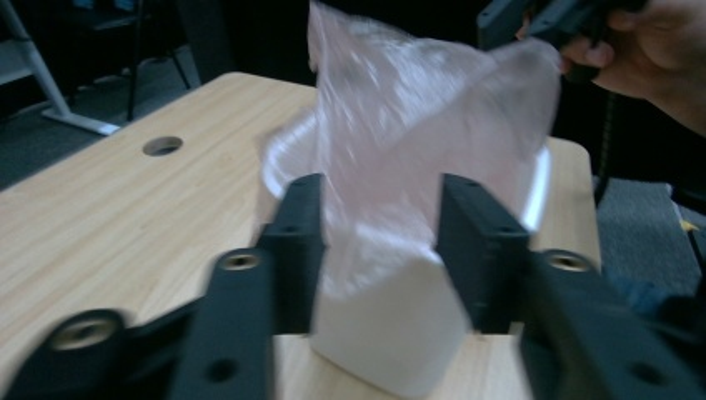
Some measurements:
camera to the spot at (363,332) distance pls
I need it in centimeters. It's roughly 20.1 centimeters from the lens.
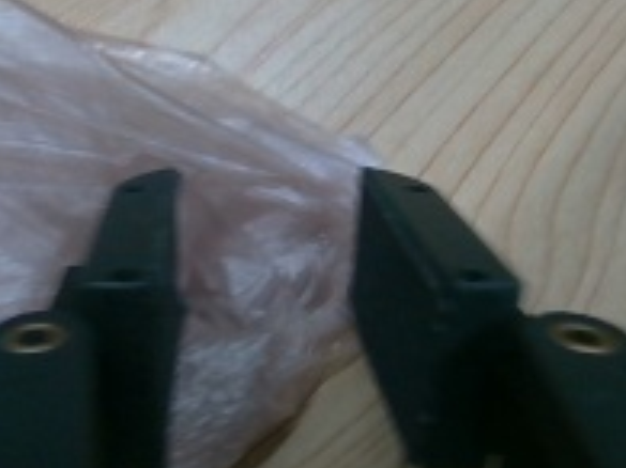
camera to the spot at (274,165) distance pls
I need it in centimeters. It's roughly 10.6 centimeters from the lens.
